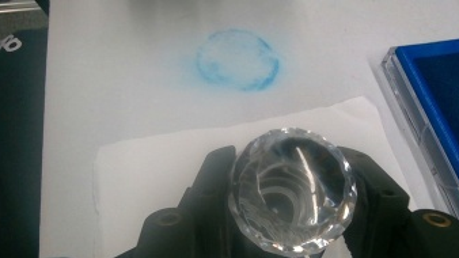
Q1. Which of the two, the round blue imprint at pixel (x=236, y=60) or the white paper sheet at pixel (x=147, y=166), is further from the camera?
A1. The round blue imprint.

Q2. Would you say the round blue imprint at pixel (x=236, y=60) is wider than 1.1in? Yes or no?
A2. Yes.

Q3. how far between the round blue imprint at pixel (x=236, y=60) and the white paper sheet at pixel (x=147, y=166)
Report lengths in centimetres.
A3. 8.0cm.

